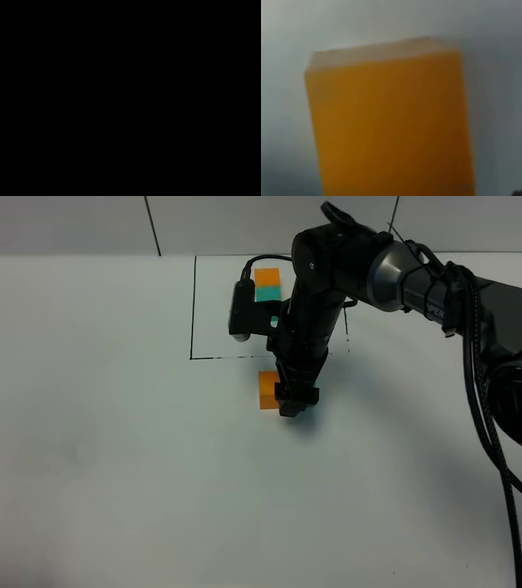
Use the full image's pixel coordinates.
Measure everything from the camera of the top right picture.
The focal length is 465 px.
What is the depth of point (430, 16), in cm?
14.9
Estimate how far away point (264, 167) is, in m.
0.162
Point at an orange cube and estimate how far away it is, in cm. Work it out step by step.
Location: (392, 132)
Edge pixels: (315, 136), (466, 118)
Span in pixels = sqrt((466 - 315)**2 + (136 - 118)**2) = 152 px
Actual span ~ 3.6 cm
Depth = focal length * actual span / span in pixels = 465 * 3.6 / 152 = 11.0 cm
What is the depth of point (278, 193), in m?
0.164
